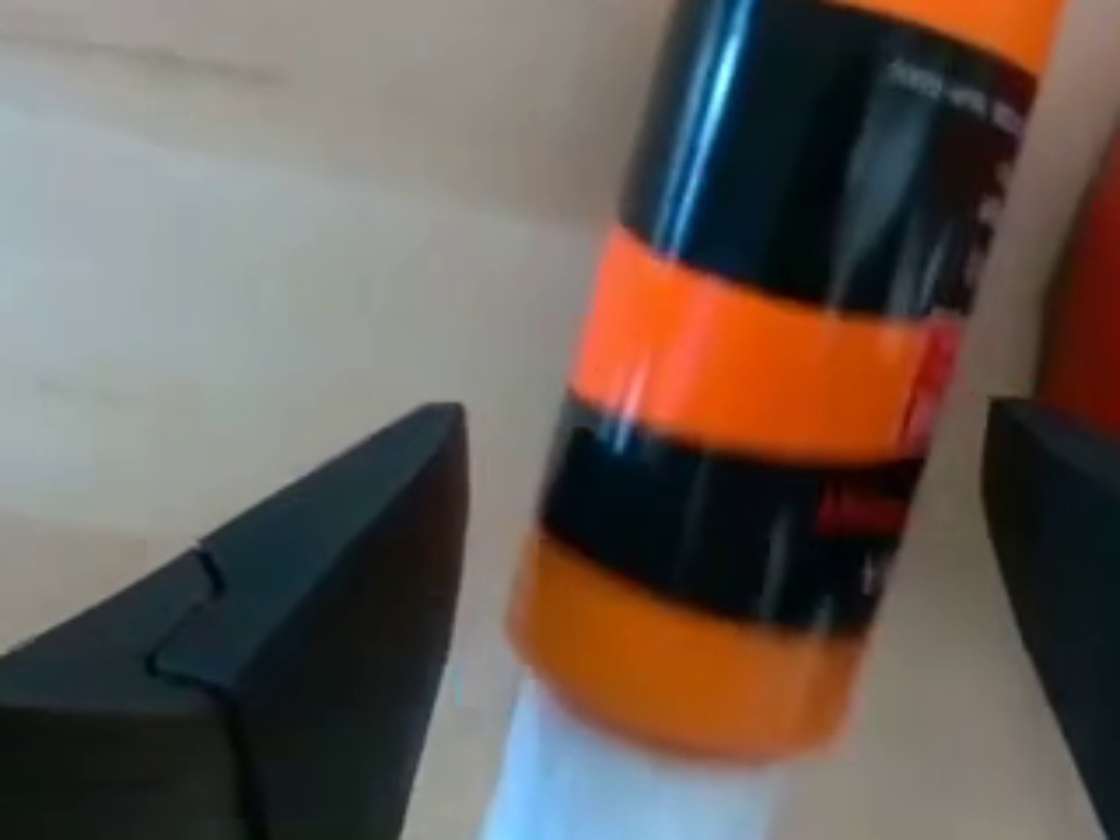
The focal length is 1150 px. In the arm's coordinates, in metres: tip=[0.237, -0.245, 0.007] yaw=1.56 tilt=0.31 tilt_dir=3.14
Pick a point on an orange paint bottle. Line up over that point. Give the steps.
Orange paint bottle: pixel (799, 274)
Where the gripper would land: (756, 457)
Gap right in the picture ≈ 0.002 m
Gap up in the picture ≈ 0.019 m
Picture right, in the arm's axes = (cos(yaw), sin(yaw)) = (cos(1.56), sin(1.56)) = (0.011, 1.000)
Picture up, in the arm's axes = (-sin(yaw), cos(yaw)) = (-1.000, 0.011)
Move = gap right * picture right + gap up * picture up = 0.002 * (0.011, 1.000) + 0.019 * (-1.000, 0.011) = (-0.019, 0.002) m
New position = tip + move = (0.237, -0.245) + (-0.019, 0.002) = (0.218, -0.243) m
Distance to move = sqrt((-0.019)^2 + 0.002^2) = 0.019 m
Lined up before moving (within 0.02 m)? 0.019 < 0.02, so yes
